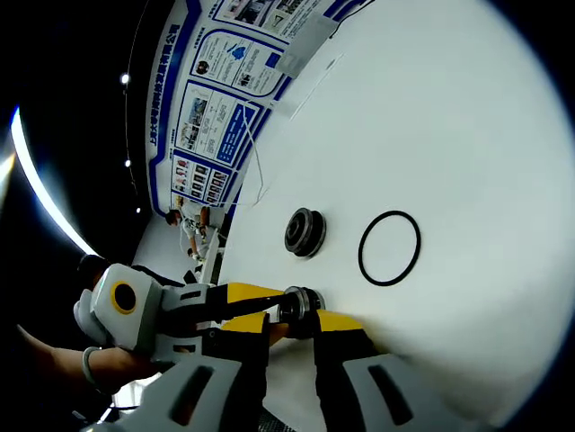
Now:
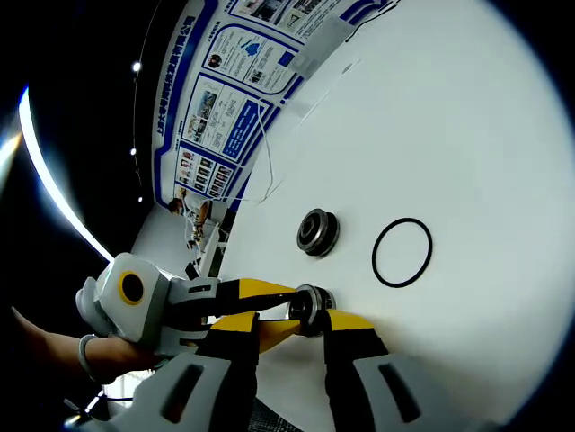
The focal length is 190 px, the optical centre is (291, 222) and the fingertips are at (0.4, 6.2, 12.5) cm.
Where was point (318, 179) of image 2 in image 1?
[305, 178]
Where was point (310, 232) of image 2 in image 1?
[296, 233]
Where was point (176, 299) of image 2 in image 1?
[169, 306]
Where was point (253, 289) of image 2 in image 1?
[241, 293]
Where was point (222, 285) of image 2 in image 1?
[211, 291]
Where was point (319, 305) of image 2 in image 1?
[307, 307]
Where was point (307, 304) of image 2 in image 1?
[295, 306]
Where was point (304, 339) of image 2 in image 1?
[295, 342]
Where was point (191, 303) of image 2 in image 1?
[183, 310]
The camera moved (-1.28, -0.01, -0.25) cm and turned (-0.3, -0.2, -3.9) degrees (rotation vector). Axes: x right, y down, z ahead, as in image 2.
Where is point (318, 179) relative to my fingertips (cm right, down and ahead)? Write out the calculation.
In image 1: (305, 178)
Lens distortion: small
With the camera's turn undone = (305, 178) rotated by (0.3, 0.2, 3.9) degrees = (309, 178)
Disparity in x = 309 - 318 = -9 px, too small to triangulate
Depth ~ 24.8 cm
Right of the camera ~ 3.7 cm
Down from the camera ~ -5.8 cm
Offset = (right, down, depth) - fingertips = (3.7, -5.8, 24.8) - (0.4, 6.2, 12.5) = (3.3, -12.0, 12.3) cm
Is that point where the fingertips would close? no
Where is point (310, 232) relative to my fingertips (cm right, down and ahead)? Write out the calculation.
In image 1: (296, 233)
Lens distortion: small
With the camera's turn undone = (296, 233) rotated by (0.3, 0.2, 3.9) degrees = (296, 232)
Disparity in x = 296 - 310 = -14 px
Pixels from centre = 296 - 291 = 5 px
Depth = (focal length * move right - pixels from centre * move ahead) / disparity = (190 * (-1.28) - 5 * (-0.25)) / (-14) = (-243.2 - (-1.25)) / (-14) = -241.95 / (-14) = 17.3 cm
Right of the camera = (x - centre x) * depth / focal length = (310 - 291) * 17.3 / 190 = 1.7 cm
Down from the camera = (y - centre y) * depth / focal length = (232 - 222) * 17.3 / 190 = 0.9 cm
Offset = (right, down, depth) - fingertips = (1.7, 0.9, 17.3) - (0.4, 6.2, 12.5) = (1.3, -5.3, 4.8) cm
Is that point where the fingertips would close? no
